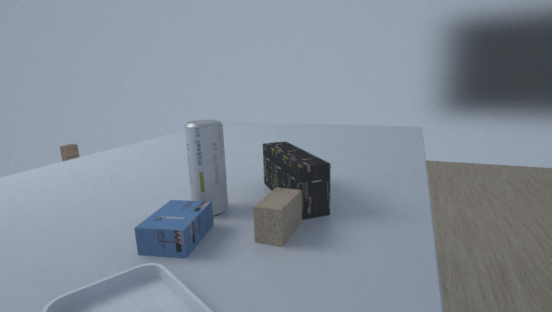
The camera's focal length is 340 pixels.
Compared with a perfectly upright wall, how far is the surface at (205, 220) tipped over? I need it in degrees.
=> 0
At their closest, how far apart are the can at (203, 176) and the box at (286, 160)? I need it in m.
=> 0.085
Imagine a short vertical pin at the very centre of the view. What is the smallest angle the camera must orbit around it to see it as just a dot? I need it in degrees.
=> 77
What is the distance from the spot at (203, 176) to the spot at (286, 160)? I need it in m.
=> 0.120
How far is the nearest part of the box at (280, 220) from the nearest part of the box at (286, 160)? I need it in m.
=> 0.006
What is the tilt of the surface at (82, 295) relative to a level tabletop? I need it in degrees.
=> 90
